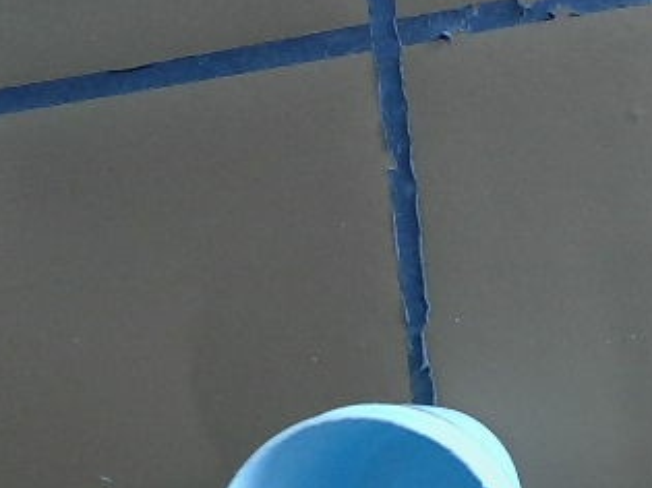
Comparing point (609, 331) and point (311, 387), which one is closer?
point (609, 331)

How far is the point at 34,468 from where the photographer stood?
361mm

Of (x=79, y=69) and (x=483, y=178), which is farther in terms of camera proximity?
(x=79, y=69)

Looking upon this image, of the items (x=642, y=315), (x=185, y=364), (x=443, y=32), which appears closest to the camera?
(x=642, y=315)

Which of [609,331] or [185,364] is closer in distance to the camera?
[609,331]

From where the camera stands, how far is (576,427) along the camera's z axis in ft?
1.014

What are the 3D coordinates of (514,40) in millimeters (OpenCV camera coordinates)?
(64, -69, 320)

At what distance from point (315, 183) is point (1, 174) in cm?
12.4

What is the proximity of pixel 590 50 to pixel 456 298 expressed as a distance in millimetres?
94

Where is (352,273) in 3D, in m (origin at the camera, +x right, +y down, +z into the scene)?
(0.009, 0.010, 0.331)

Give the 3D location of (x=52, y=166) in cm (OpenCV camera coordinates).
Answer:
(-10.2, -2.9, 36.4)

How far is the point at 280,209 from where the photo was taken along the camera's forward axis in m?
0.339

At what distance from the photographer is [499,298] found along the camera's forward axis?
0.318 m

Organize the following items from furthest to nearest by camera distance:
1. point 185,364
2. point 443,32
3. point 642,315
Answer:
point 185,364 > point 443,32 > point 642,315

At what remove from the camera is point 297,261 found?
337 mm

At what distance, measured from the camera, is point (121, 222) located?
0.356 m

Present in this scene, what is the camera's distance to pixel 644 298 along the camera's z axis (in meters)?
0.305

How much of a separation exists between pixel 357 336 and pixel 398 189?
0.053m

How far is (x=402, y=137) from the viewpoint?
0.329 metres

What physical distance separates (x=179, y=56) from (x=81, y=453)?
0.489 feet

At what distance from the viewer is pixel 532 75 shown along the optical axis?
0.317 m

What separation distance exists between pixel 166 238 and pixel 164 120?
1.70 inches
